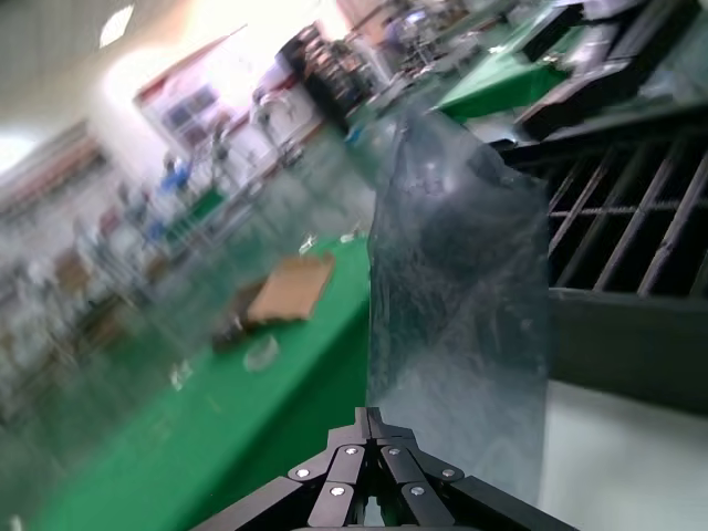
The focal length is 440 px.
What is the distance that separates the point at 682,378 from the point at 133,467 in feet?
3.581

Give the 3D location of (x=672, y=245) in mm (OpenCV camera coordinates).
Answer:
(300, -17, 401)

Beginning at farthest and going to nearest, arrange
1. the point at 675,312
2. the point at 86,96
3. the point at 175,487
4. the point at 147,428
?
1. the point at 86,96
2. the point at 147,428
3. the point at 175,487
4. the point at 675,312

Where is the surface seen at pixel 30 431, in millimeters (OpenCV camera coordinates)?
(-3548, 1866, 4749)

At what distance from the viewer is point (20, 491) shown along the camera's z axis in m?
3.621

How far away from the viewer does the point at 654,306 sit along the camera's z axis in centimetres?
33.3

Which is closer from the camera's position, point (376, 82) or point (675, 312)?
point (675, 312)

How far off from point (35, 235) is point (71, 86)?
201.8 cm

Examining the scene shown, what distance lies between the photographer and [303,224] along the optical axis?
4738mm

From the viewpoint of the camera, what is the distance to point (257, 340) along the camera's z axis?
1.148m

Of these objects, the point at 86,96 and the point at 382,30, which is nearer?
the point at 86,96

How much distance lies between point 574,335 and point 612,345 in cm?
3.4

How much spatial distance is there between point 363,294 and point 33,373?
21.073 feet

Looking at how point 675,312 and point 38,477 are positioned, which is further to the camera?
point 38,477

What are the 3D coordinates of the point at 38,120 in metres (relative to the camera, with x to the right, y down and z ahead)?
(-4.071, -1.866, 5.584)

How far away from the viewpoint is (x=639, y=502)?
371 mm

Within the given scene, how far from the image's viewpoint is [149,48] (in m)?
6.005

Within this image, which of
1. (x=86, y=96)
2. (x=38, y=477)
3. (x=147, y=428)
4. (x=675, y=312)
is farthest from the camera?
(x=86, y=96)

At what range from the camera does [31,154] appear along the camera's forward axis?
5577 mm

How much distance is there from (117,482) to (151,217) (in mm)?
5797

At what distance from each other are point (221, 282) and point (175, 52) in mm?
3593

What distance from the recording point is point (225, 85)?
641.9 centimetres

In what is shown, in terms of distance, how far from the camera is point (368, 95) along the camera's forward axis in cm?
657.1
